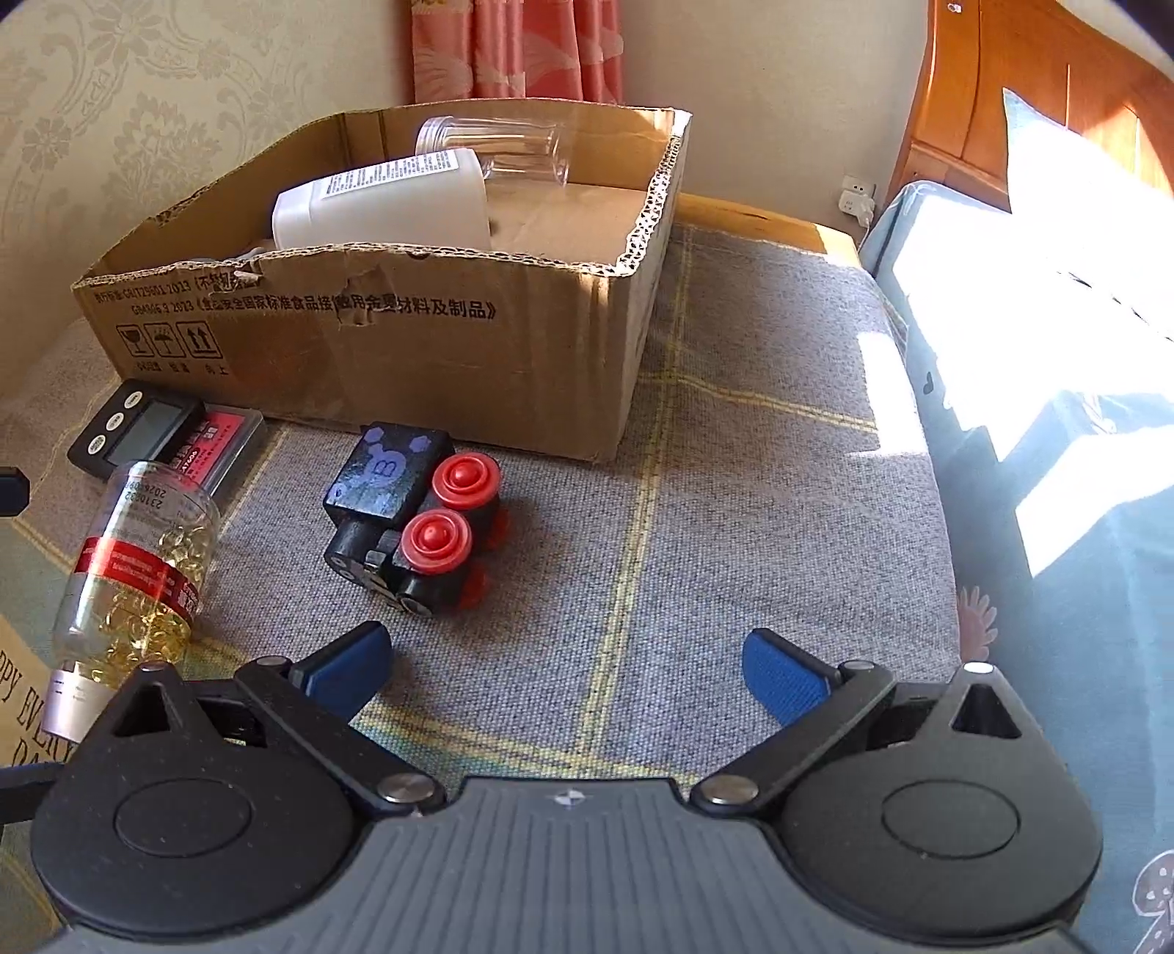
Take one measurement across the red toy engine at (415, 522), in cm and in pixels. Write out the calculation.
Real size ≈ 4.7 cm
Edge pixels: (378, 593), (454, 450)
Size in the image = √((454 - 378)² + (593 - 450)²) = 162 px
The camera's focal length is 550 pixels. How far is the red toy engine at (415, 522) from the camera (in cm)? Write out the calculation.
Depth = focal length × real size / size in the image = 550 × 4.7 / 162 = 16.0 cm
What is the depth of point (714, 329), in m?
0.247
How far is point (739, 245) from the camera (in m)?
0.305
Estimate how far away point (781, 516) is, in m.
0.183
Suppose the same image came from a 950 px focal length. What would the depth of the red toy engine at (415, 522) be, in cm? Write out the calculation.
Depth = focal length × real size / size in the image = 950 × 4.7 / 162 = 27.6 cm
